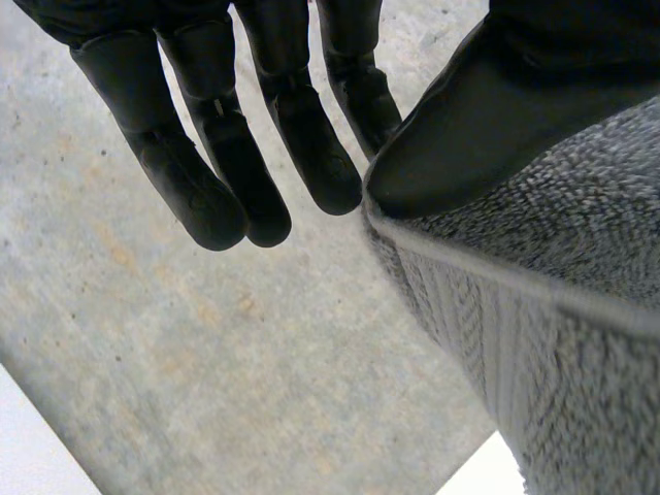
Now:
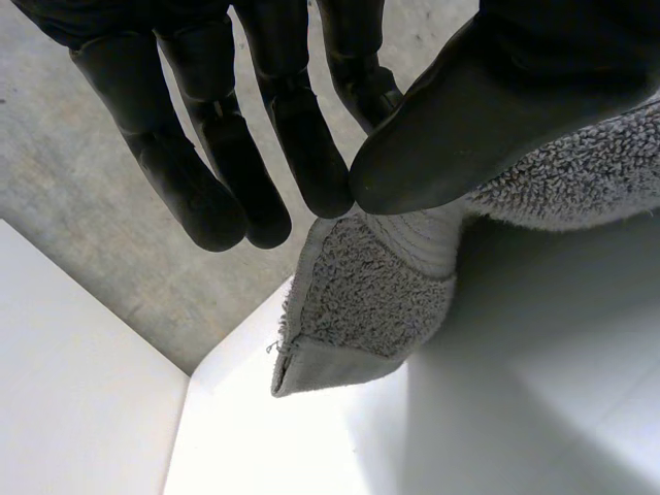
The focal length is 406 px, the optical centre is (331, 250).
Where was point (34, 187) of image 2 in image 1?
[128, 442]
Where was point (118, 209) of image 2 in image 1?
[205, 466]
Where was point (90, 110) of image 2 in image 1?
[193, 365]
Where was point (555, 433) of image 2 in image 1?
out of view
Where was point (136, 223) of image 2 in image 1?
[221, 482]
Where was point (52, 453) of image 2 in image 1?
out of view
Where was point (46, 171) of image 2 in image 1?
[143, 426]
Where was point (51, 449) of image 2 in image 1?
out of view
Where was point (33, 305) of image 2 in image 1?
out of view
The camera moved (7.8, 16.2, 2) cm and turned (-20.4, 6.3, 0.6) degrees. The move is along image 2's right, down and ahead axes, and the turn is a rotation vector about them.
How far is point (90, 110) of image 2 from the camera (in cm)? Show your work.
Same point in image 1: (193, 365)
Lens distortion: small
Without the rotation = (193, 365) rotated by (20.4, -6.3, -0.6) degrees = (147, 221)
Parallax in y = 221 - 110 = 111 px
Pixels from centre = 221 - 250 = -29 px
Depth = (focal length * move down - pixels from centre * move ahead) / parallax = (406 * 16.2 - (-29) * 2) / 111 = (6577.2 - (-58)) / 111 = 6635.2 / 111 = 59.8 cm
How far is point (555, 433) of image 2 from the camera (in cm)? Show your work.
Same point in image 1: out of view, so can't triangulate
Depth by eye ~ 17.6 cm
